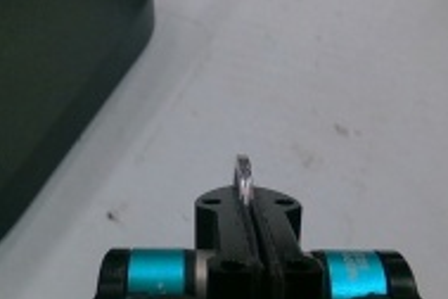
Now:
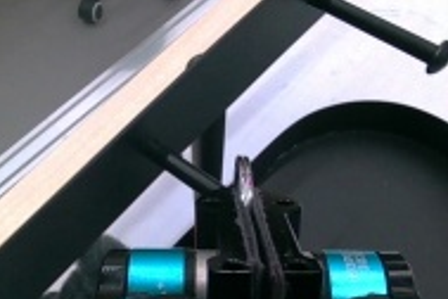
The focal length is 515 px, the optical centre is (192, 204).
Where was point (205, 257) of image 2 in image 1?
on the gripper
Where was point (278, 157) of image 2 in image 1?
out of view
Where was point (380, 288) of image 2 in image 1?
on the gripper
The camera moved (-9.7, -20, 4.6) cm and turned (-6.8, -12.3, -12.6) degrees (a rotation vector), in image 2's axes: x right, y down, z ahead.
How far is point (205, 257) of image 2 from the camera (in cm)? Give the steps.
Same point in image 1: it moves with the camera, so can't triangulate
Depth: about 8.9 cm
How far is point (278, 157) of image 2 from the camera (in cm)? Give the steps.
Same point in image 1: out of view, so can't triangulate
Depth: about 32.2 cm
